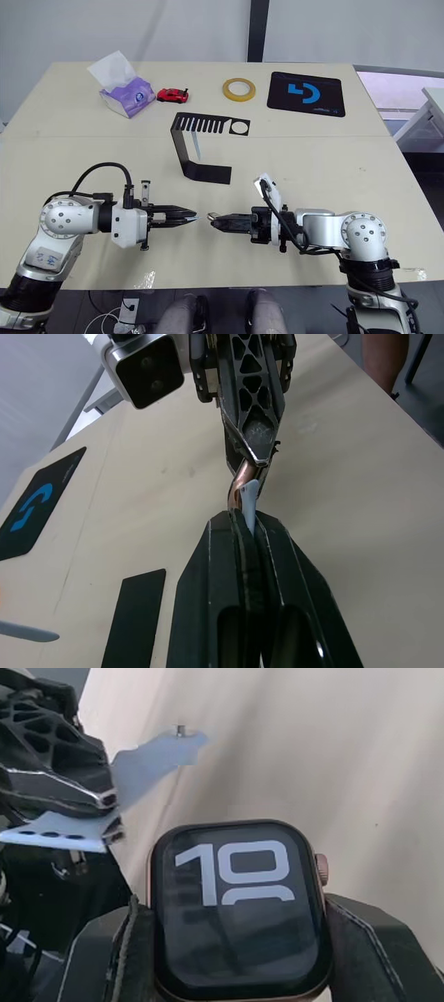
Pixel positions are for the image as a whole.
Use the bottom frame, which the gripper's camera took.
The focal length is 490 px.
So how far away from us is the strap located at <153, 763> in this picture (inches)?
5.3 inches
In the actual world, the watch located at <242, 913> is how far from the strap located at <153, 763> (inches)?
2.3 inches
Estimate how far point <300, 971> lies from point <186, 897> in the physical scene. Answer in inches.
1.0 inches
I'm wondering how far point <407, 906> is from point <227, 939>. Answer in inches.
3.7 inches
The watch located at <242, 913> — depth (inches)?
3.7 inches
